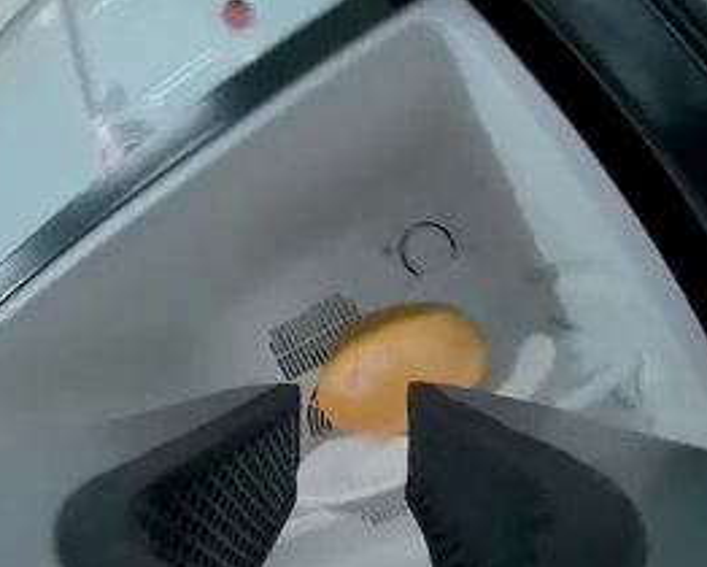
The estimated depth of the point at [403, 6] from the camera is 126 mm.
The distance from the camera to the point at [573, 136] comes out to 114 mm.
The point at [573, 136] lies at a distance from the point at [487, 82] of about 38 mm.
From the viewpoint of this photo, the point at [487, 82] is 130 mm away.
Between the point at [230, 217] and the point at [58, 182], the lens is nearest to the point at [230, 217].
The picture puts the point at [314, 117] at a depth of 153 mm.
The distance of the point at [403, 6] from the point at [230, 217] is about 129 mm.
